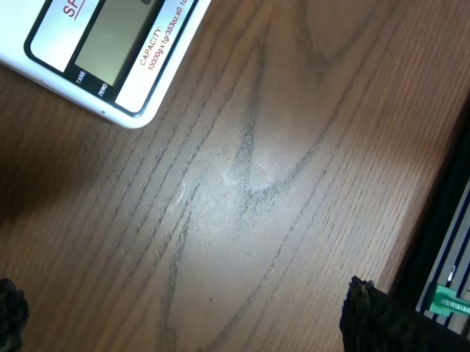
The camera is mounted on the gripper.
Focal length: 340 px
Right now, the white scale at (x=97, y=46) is 11.1 centimetres from the gripper tips.
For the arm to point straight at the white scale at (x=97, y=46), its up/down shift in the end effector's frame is 6.1 centimetres up.
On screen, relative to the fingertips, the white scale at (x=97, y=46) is higher.
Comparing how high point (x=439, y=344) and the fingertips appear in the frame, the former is lower.
